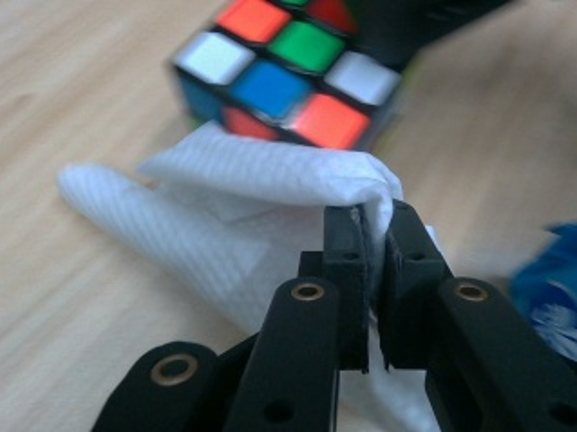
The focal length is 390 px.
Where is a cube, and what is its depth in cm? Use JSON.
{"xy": [277, 76], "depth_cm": 10.5}
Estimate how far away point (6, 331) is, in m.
0.126
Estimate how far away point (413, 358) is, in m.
0.074
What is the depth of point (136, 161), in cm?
15.3
